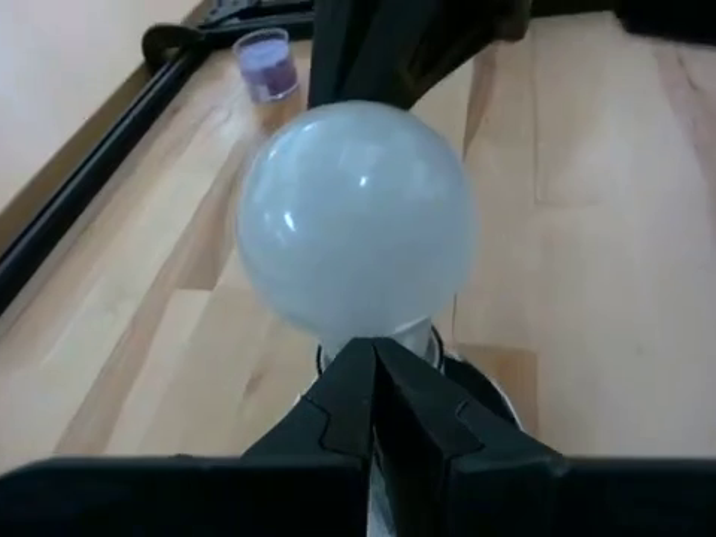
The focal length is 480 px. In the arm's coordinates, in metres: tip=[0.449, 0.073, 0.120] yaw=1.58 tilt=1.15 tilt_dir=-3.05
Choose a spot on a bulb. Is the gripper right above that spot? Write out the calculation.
Bulb: at (354, 217)
Spot straight below the gripper: (412, 527)
Gap right in the image ≈ 0.000 m
Gap up in the image ≈ 0.027 m
Image right, in the arm's axes = (cos(yaw), sin(yaw)) = (cos(1.58), sin(1.58)) = (-0.009, 1.000)
Image up, in the arm's axes = (-sin(yaw), cos(yaw)) = (-1.000, -0.009)
Move = gap right × image right + gap up × image up = 0.000 × (-0.009, 1.000) + 0.027 × (-1.000, -0.009) = (-0.027, 0.000) m
Target = tip + move = (0.449, 0.073) + (-0.027, 0.000) = (0.422, 0.073) m
Length of the move = √((-0.027)² + 0.000²) = 0.027 m
Lined up (within 0.02 m)? 0.027 ≥ 0.02, so no
